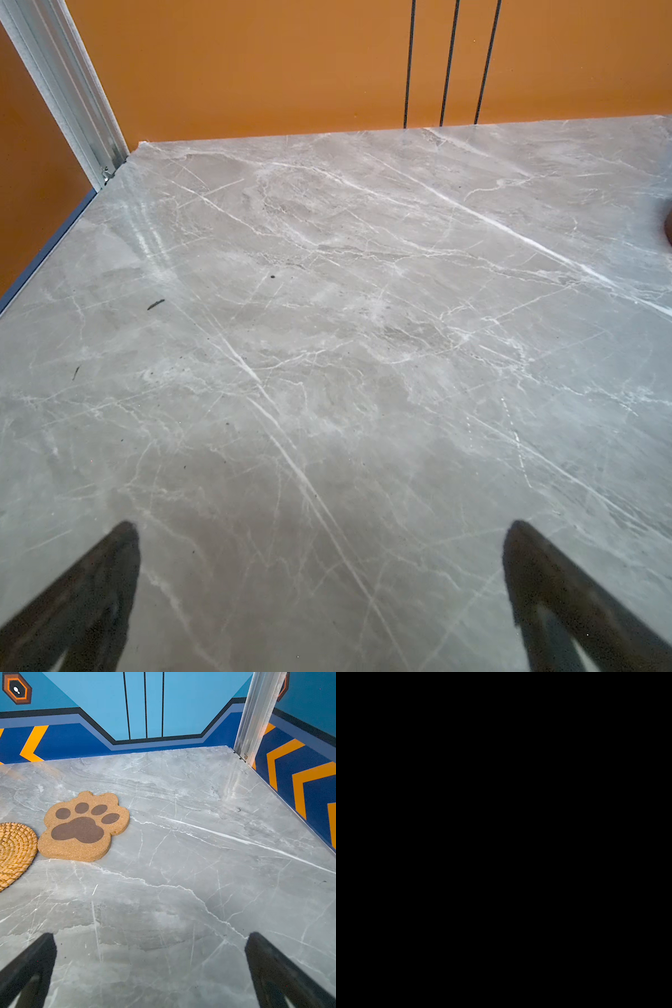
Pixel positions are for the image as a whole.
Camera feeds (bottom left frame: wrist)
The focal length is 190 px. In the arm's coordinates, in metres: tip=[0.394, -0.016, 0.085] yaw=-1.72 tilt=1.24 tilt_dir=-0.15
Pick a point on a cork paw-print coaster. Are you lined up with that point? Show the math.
Cork paw-print coaster: at (83, 827)
Spot straight below the gripper: (152, 975)
Error right in the image ~ -0.090 m
Error up in the image ~ 0.151 m
Image right, in the arm's axes = (cos(yaw), sin(yaw)) = (cos(-1.72), sin(-1.72)) = (-0.149, -0.989)
Image up, in the arm's axes = (-sin(yaw), cos(yaw)) = (0.989, -0.149)
Move = error right * image right + error up * image up = -0.090 * (-0.149, -0.989) + 0.151 * (0.989, -0.149) = (0.163, 0.067) m
Target = tip + move = (0.394, -0.016) + (0.163, 0.067) = (0.557, 0.051) m
Length of the move = sqrt(0.163**2 + 0.067**2) = 0.176 m
Lined up (within 0.02 m)? 0.176 >= 0.02, so no
